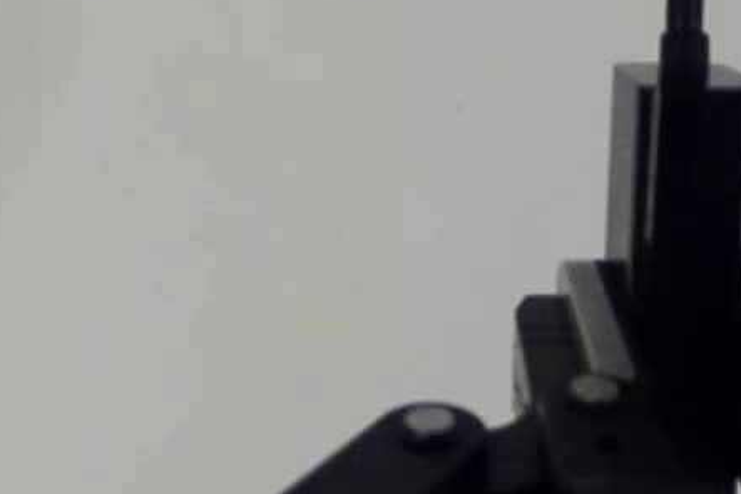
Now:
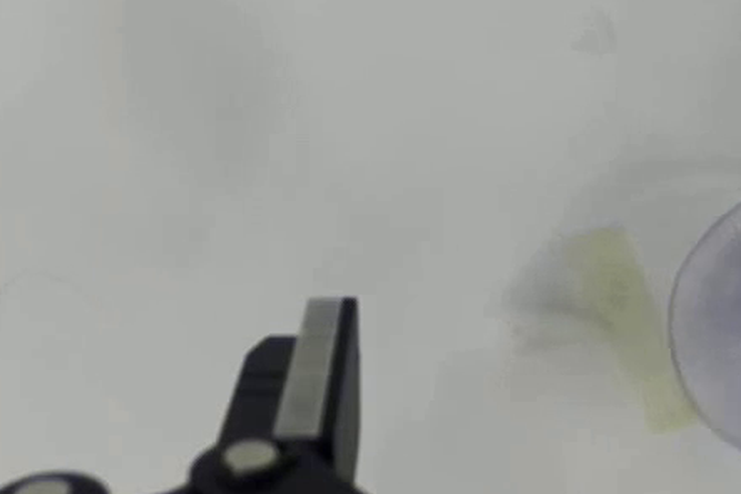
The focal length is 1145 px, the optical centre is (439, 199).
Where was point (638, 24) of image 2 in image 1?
out of view
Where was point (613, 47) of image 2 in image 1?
out of view
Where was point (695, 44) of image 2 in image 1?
out of view
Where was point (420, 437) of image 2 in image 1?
out of view
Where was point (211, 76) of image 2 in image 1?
out of view
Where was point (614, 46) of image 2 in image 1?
out of view
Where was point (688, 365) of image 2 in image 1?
out of view
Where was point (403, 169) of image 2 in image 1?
out of view
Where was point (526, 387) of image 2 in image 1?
out of view
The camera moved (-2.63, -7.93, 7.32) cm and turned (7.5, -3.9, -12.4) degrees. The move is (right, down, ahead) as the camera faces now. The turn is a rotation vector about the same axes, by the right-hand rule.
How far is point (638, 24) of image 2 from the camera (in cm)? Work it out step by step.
In image 1: out of view, so can't triangulate
Depth ≈ 16.7 cm
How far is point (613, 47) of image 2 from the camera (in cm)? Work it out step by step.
In image 1: out of view, so can't triangulate
Depth ≈ 16.9 cm
